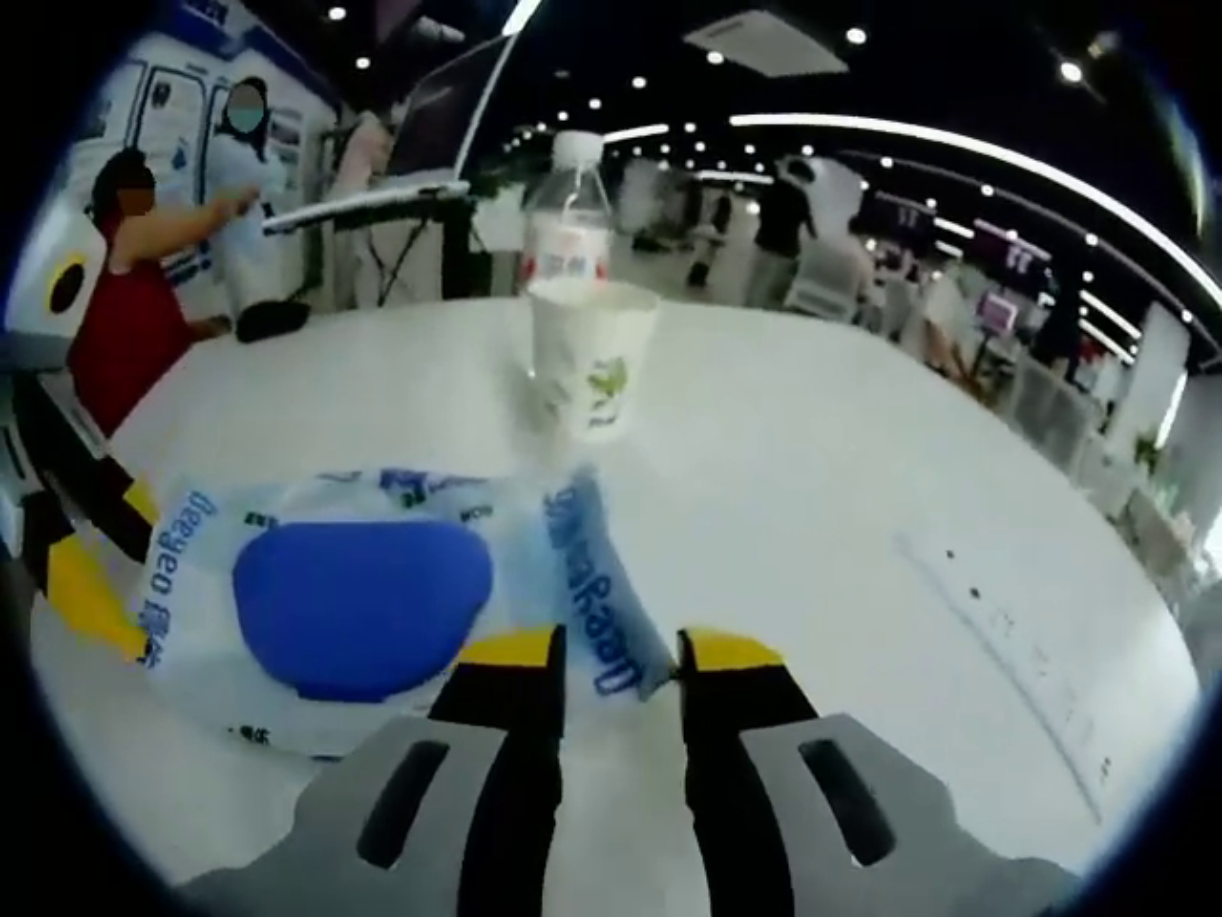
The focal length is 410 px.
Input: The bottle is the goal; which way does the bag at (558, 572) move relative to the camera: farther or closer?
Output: farther
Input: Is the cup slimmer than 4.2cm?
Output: no
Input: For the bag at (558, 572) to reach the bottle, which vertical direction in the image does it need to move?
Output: up
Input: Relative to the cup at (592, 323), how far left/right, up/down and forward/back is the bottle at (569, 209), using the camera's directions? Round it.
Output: left 2cm; up 9cm; forward 4cm
